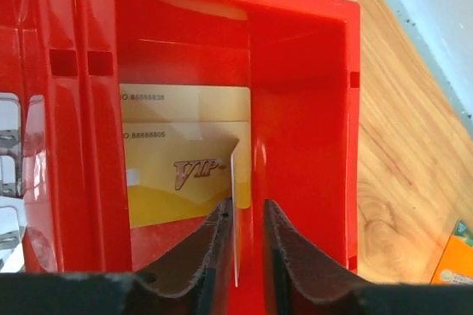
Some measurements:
Query: Tell me the along-axis distance from the gripper's tips to the card located at <156, 103>.
Result: About 2.6 inches along the axis.
Query: which way to nudge the arm for the card located at <156, 103>, left or right
Result: I'd say left.
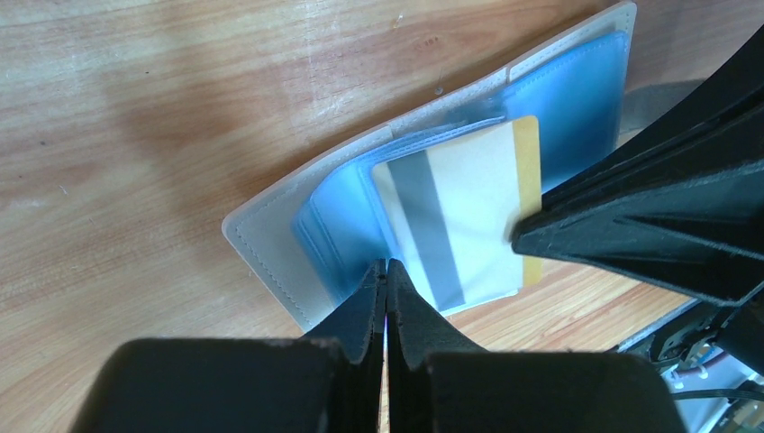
Query: Tell me the along-axis distance from the gripper's tips to the card holder located at <568, 94>.
Result: About 1.9 inches along the axis.
Query: which way to nudge the arm for the card holder located at <568, 94>, left or right
Result: I'd say right.
